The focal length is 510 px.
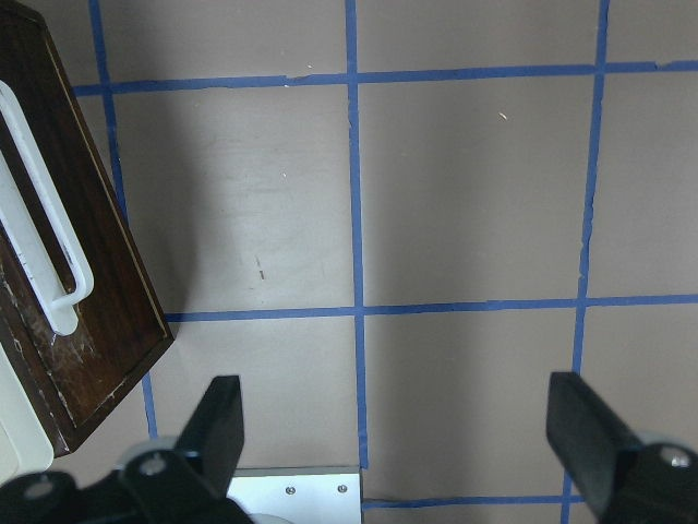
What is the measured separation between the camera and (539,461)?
1.931 feet

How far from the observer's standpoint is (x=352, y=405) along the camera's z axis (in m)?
0.568

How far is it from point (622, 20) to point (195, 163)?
16.78 inches

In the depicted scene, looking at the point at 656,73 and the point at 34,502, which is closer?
the point at 34,502

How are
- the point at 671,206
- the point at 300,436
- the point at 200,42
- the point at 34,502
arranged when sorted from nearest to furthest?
the point at 34,502 < the point at 200,42 < the point at 671,206 < the point at 300,436

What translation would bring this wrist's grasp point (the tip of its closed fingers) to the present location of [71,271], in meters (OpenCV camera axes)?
(-0.220, -0.030, 0.212)

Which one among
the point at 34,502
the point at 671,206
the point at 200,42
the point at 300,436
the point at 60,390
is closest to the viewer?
the point at 34,502

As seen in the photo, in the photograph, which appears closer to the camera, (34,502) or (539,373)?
(34,502)

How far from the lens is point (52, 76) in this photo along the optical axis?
0.456 meters

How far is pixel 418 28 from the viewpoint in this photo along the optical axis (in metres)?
0.474

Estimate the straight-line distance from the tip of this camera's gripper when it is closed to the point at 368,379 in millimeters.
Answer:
412

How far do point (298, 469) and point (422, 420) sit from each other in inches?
6.07

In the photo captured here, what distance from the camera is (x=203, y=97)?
0.486 metres

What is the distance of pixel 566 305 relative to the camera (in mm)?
543

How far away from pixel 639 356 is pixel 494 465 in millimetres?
203

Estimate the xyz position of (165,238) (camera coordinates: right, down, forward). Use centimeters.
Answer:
(-19.6, -2.2, 51.8)

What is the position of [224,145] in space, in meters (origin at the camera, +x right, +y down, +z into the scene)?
(-0.130, -0.111, 0.497)

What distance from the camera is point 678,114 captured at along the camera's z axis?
49.5cm

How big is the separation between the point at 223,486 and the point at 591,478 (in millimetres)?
87

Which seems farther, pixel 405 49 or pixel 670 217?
pixel 670 217

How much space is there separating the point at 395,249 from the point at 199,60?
0.261 metres

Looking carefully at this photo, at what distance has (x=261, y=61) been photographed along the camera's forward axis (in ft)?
1.572

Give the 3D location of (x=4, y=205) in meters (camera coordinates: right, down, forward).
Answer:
(-0.231, -0.036, 0.333)

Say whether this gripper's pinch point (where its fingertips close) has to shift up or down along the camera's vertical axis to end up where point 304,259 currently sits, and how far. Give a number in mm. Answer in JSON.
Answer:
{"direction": "up", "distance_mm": 39}

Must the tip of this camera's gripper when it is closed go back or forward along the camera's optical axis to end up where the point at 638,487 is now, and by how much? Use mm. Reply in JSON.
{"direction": "back", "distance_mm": 69}

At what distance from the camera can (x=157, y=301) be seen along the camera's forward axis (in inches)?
20.76

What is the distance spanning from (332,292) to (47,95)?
31.3 cm
